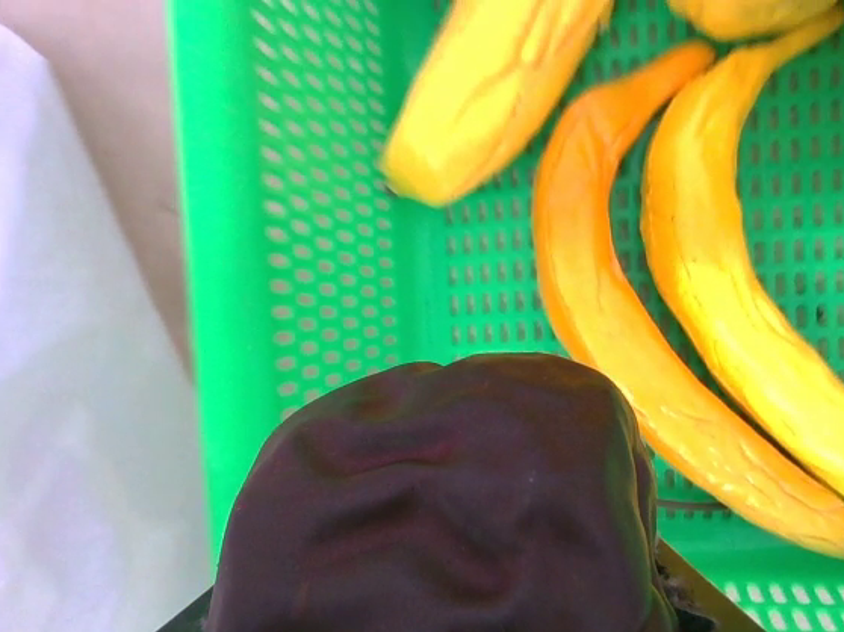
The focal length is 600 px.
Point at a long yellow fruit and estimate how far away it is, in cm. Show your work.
Position in the image: (499, 67)
Opposite edges: (430, 50), (543, 120)
Apparent size = √((543 − 430)² + (120 − 50)²) = 133 px
Actual size ≈ 4.3 cm
Depth = focal length × actual size / apparent size = 600 × 4.3 / 133 = 19.4 cm
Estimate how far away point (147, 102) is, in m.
0.260
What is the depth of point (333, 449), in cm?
7.3
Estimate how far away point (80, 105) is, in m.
0.266
